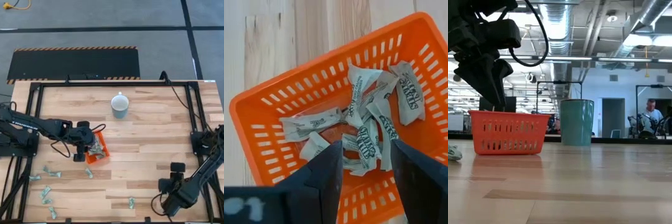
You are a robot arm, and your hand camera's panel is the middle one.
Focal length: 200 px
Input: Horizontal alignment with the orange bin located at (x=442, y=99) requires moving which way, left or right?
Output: right
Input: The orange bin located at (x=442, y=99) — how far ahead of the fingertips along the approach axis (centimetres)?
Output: 5.2
